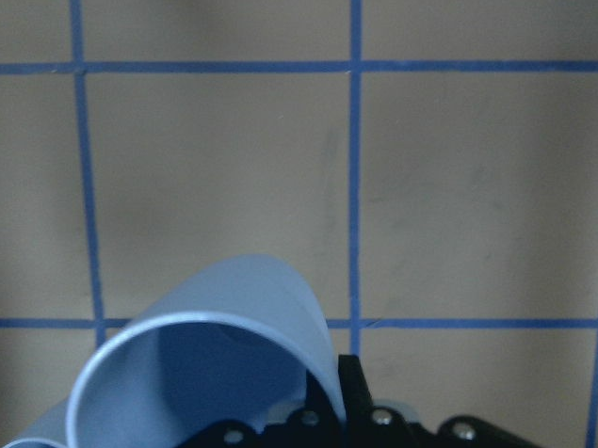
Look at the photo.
| measured depth of the point at (377, 168) | 39 centimetres |
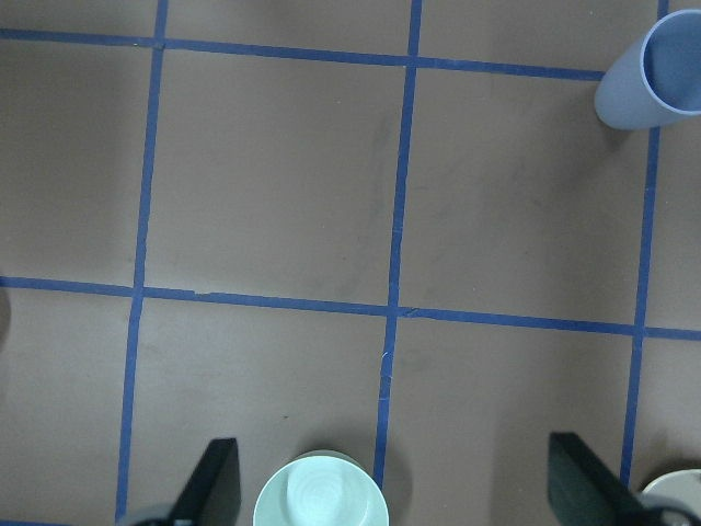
| measured depth of the point at (541, 266) | 49 centimetres |
